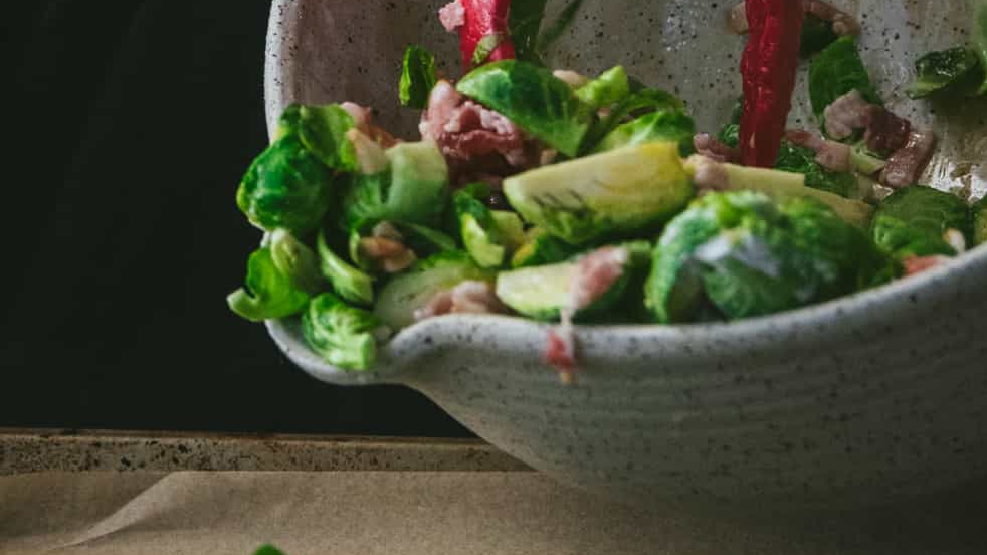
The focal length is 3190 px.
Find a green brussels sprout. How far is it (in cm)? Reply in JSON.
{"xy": [756, 256], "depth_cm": 63.3}
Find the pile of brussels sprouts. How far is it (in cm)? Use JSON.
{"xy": [633, 200], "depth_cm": 66.2}
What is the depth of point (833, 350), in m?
0.62
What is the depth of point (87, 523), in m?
0.81
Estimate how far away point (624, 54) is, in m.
0.82
